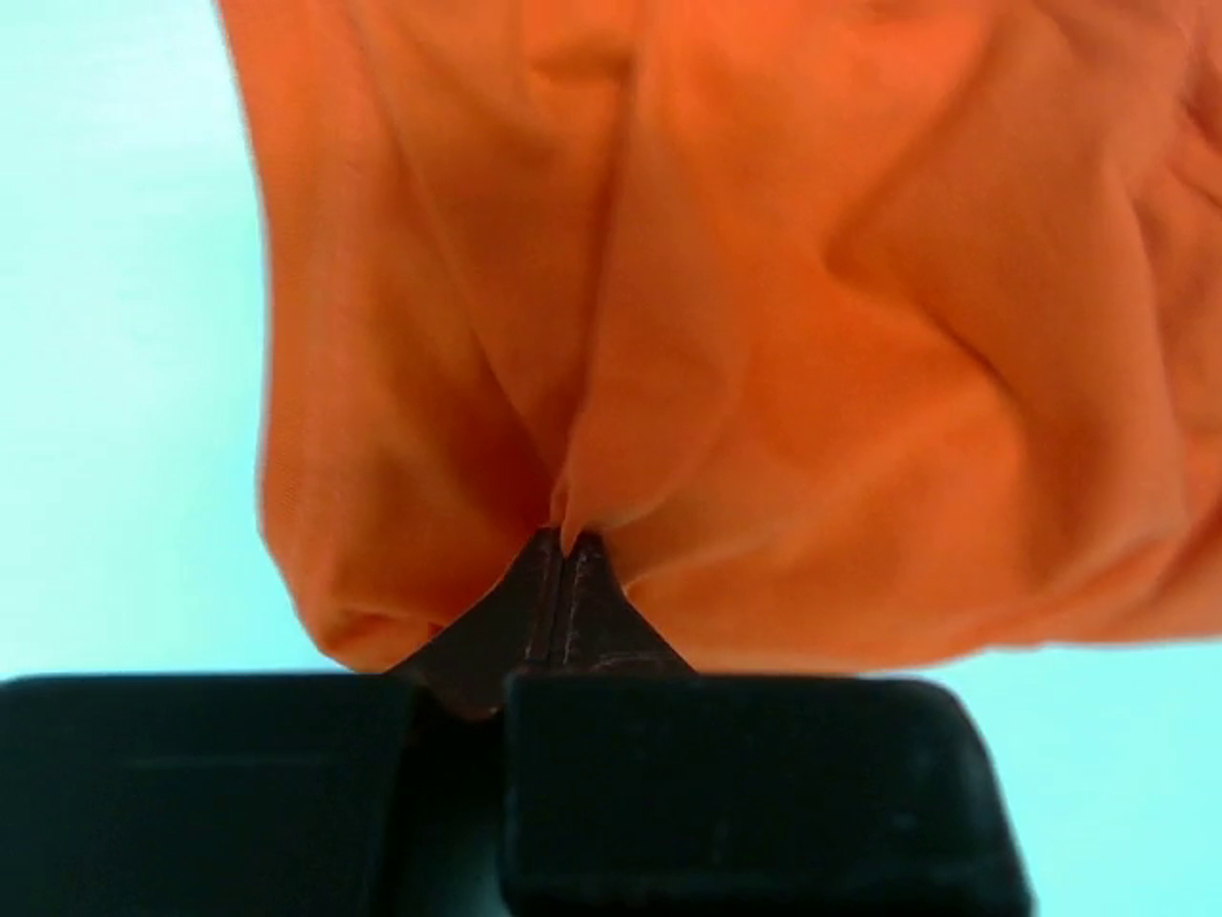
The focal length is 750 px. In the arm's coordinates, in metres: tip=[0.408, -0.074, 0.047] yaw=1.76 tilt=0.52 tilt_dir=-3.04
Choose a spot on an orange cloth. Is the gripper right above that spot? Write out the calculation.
Orange cloth: at (821, 300)
Going straight down, the gripper lands at: (569, 497)
Error right in the image ≈ 0.054 m
Error up in the image ≈ 0.045 m
Image right, in the arm's axes = (cos(yaw), sin(yaw)) = (cos(1.76), sin(1.76)) = (-0.188, 0.982)
Image up, in the arm's axes = (-sin(yaw), cos(yaw)) = (-0.982, -0.188)
Move = error right · image right + error up · image up = 0.054 · (-0.188, 0.982) + 0.045 · (-0.982, -0.188) = (-0.054, 0.045) m
Goal = tip + move = (0.408, -0.074) + (-0.054, 0.045) = (0.354, -0.029) m
Distance to move = √((-0.054)² + 0.045²) = 0.070 m
Lined up (within 0.02 m)? 0.070 ≥ 0.02, so no
